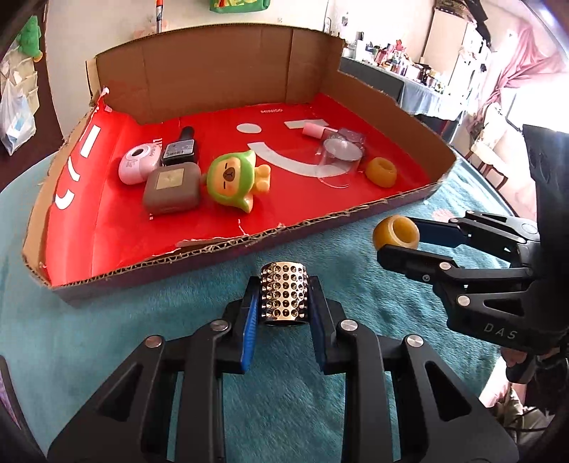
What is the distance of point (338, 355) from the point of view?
0.216 ft

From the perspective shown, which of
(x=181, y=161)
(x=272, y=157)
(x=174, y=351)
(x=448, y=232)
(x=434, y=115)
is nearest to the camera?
(x=174, y=351)

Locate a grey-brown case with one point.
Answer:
(171, 189)

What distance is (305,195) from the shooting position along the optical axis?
0.193m

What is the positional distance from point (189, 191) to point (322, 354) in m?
0.142

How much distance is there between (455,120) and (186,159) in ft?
7.592

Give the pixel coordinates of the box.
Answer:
(213, 71)

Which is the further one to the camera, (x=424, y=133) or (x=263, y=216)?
(x=424, y=133)

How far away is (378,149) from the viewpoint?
0.831 feet

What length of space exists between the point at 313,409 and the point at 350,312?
0.068m

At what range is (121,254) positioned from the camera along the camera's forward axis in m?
0.130

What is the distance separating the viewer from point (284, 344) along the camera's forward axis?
11.6 centimetres

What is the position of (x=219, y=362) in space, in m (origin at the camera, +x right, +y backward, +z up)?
(-0.022, -0.064, -0.047)

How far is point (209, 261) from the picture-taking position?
12.1 cm

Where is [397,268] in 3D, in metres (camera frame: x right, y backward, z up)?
(0.075, -0.128, -0.027)

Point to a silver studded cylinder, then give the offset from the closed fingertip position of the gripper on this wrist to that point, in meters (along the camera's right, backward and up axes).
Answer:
(283,297), offset (0.001, 0.030, 0.002)

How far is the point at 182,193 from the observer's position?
153 mm

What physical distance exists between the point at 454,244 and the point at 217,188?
0.613ft

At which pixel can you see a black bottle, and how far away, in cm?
(180, 150), 18.4 cm

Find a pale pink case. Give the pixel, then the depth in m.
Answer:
(138, 164), 0.163 m

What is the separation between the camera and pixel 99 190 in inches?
5.73

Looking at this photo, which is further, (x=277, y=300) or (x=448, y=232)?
(x=448, y=232)

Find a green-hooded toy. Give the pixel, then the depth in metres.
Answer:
(233, 180), 0.147 metres
